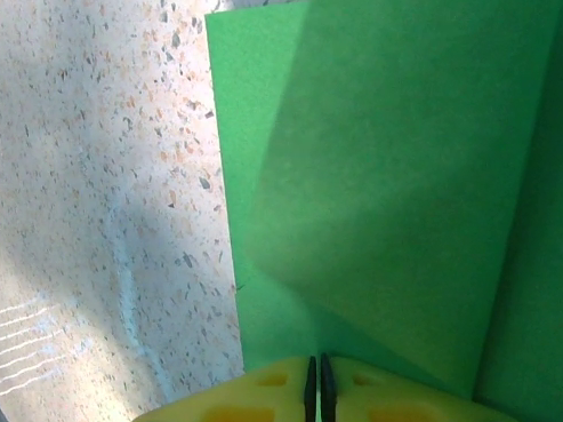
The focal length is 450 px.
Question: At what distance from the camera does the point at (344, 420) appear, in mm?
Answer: 63 millimeters

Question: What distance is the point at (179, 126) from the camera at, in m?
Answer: 0.117 meters

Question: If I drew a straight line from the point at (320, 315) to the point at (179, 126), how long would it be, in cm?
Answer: 6.1 centimeters

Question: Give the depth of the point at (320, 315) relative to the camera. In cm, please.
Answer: 8.9 centimeters

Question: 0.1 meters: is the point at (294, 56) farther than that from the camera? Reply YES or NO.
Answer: NO

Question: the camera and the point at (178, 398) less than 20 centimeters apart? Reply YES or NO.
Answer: YES

